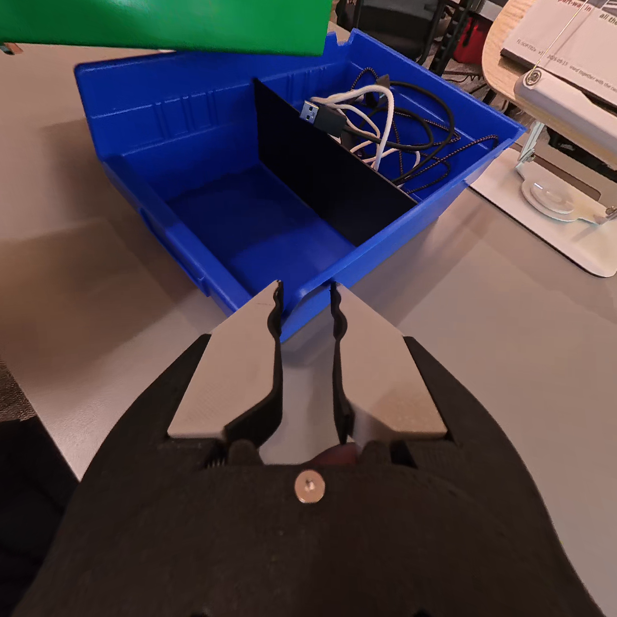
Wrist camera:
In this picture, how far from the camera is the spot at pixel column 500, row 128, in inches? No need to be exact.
9 inches

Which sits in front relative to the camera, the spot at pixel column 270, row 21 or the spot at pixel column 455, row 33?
the spot at pixel column 270, row 21

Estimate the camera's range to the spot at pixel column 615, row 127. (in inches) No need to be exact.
9 inches

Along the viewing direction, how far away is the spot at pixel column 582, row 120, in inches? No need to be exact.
9 inches

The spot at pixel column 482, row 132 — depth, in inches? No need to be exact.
10 inches

